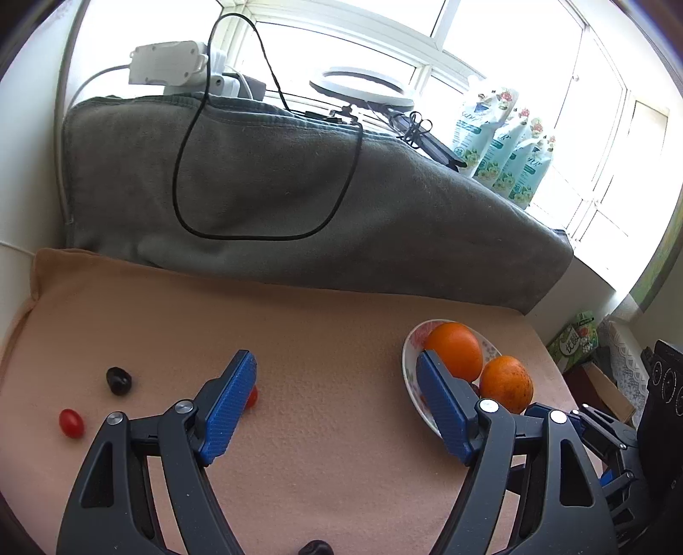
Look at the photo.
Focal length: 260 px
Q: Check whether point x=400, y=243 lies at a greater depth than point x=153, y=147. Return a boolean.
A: True
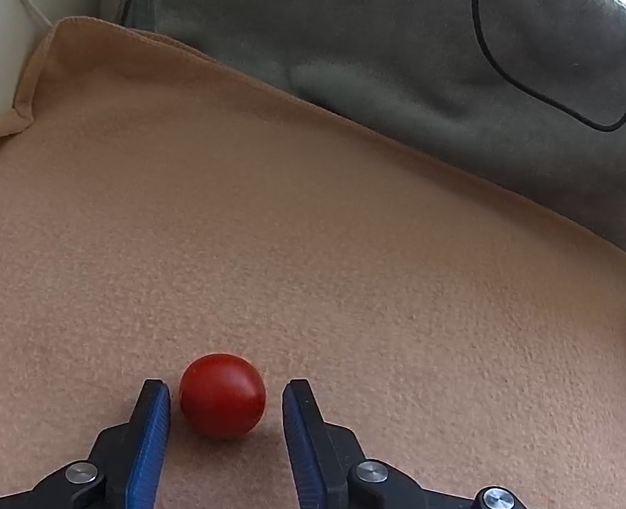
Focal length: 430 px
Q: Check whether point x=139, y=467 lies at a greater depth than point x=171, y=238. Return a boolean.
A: False
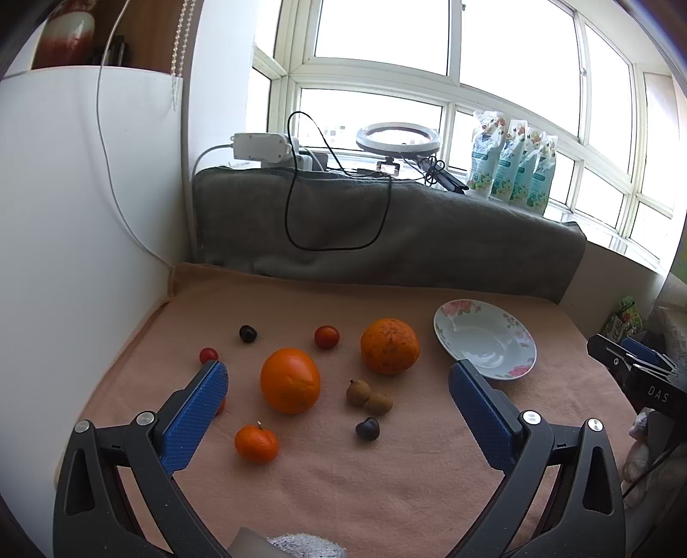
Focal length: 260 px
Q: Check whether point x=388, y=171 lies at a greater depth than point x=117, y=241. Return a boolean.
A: True
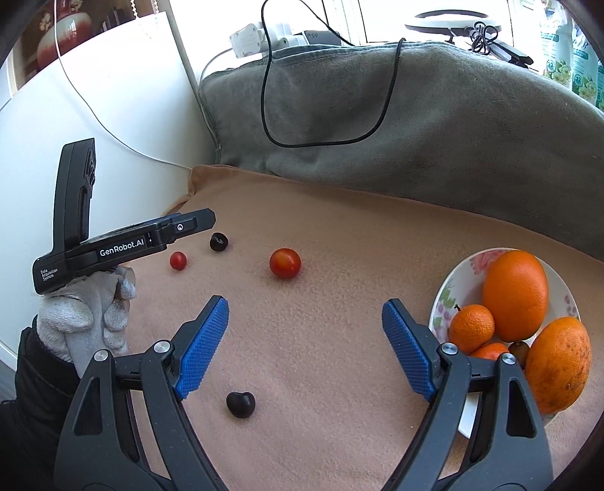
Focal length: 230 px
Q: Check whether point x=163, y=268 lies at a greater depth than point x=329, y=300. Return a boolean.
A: True
